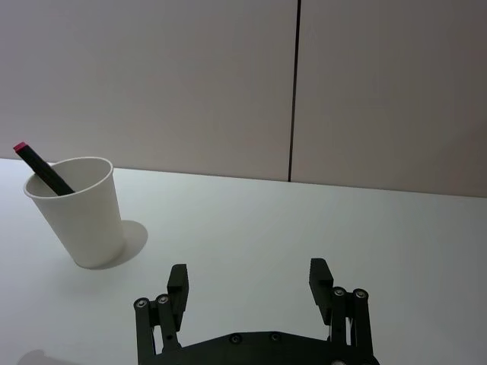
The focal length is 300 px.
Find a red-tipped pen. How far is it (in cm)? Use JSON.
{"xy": [42, 171], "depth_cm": 32.5}
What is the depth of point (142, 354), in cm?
12.8
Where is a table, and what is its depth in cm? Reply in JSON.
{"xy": [304, 228], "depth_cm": 41.5}
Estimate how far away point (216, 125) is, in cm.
48.4
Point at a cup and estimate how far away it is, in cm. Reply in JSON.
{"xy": [77, 212], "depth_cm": 30.7}
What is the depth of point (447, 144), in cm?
42.6
